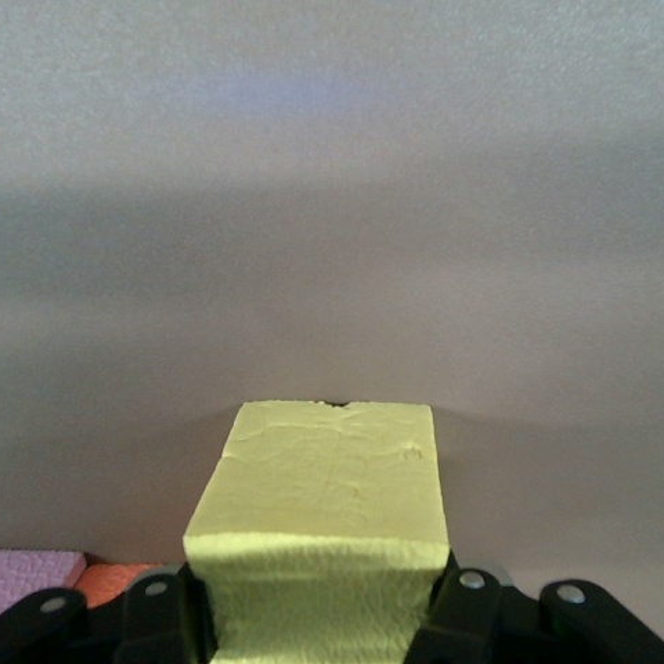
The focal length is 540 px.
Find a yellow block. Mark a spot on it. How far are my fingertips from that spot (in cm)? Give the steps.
Where the fingertips would meet: at (329, 529), depth ≈ 16.4 cm
Yellow block: at (316, 545), depth ≈ 11.3 cm
Ahead = object depth - fingertip depth = 11.3 - 16.4 = -5.1 cm
Right of the fingertips ≈ 0.1 cm
Down from the fingertips ≈ -1.5 cm
Straight-line distance = sqrt(ahead^2 + right^2 + down^2) = sqrt((-5.1)^2 + 0.1^2 + (-1.5)^2) = 5.3 cm
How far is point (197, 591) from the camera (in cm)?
12.0
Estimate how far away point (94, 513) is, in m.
0.19
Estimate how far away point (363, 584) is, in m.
0.12
